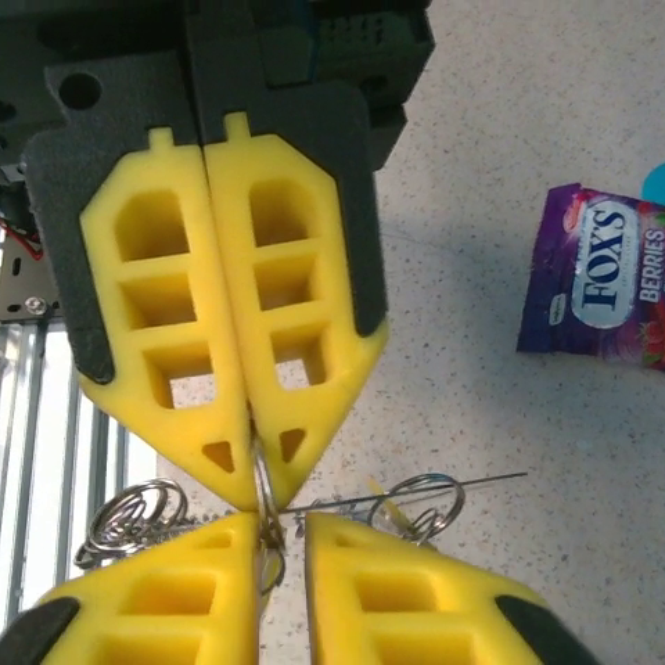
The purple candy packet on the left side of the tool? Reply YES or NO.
NO

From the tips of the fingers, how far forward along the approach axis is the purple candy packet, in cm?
26.5cm

